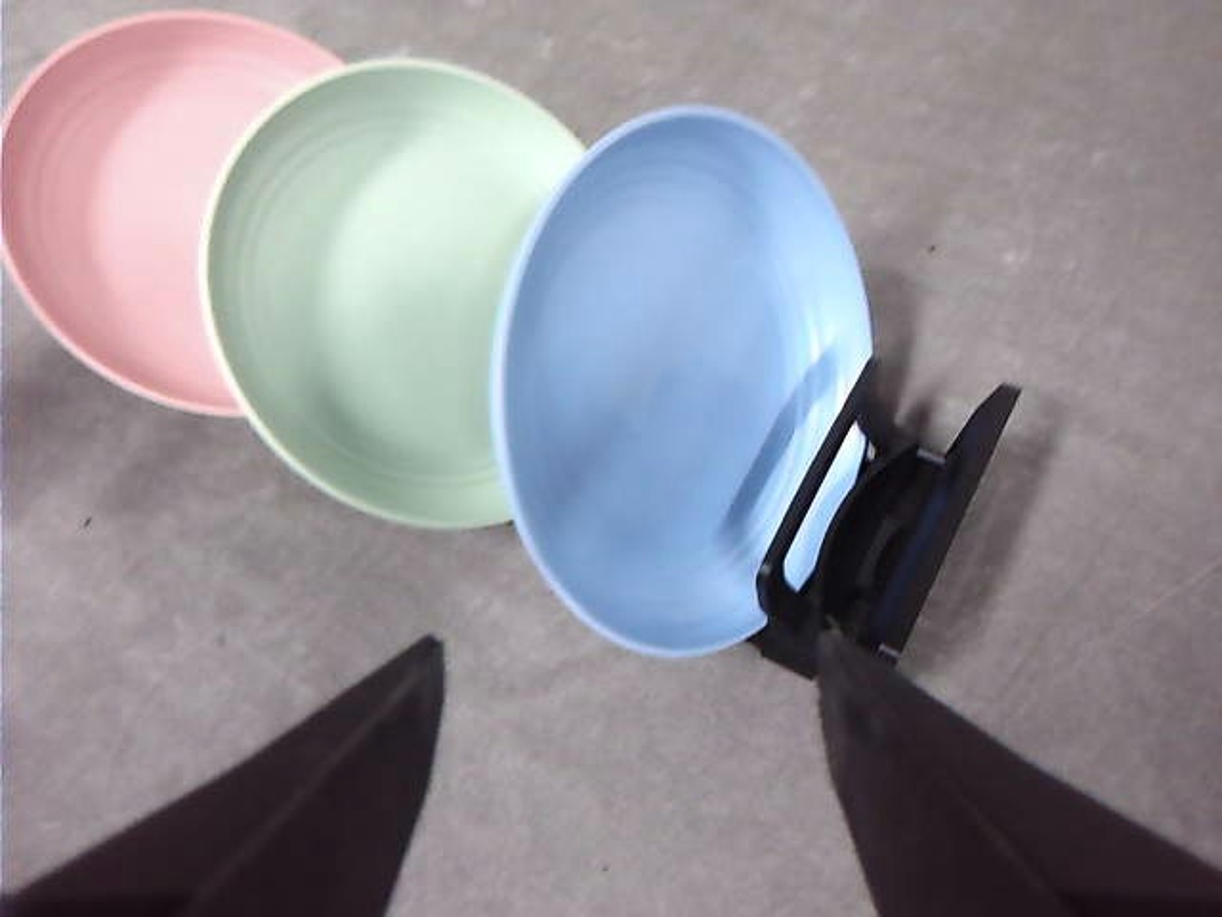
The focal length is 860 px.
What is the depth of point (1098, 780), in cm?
32.8
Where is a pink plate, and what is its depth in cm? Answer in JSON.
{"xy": [125, 125], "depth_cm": 41.8}
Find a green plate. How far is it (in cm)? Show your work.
Position in the image: (375, 205)
Edge pixels: (332, 494), (418, 61)
Apparent size = √((418 − 332)² + (494 − 61)²) = 441 px
True size ≈ 18.6 cm
Distance from the camera = focal length × true size / apparent size = 860 × 18.6 / 441 = 36.3 cm
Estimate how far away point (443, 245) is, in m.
0.397
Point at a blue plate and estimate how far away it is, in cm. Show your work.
Position in the image: (680, 352)
Edge pixels: (573, 608), (763, 129)
Apparent size = √((763 − 573)² + (608 − 129)²) = 515 px
True size ≈ 18.9 cm
Distance from the camera = focal length × true size / apparent size = 860 × 18.9 / 515 = 31.6 cm
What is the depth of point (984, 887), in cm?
7.5
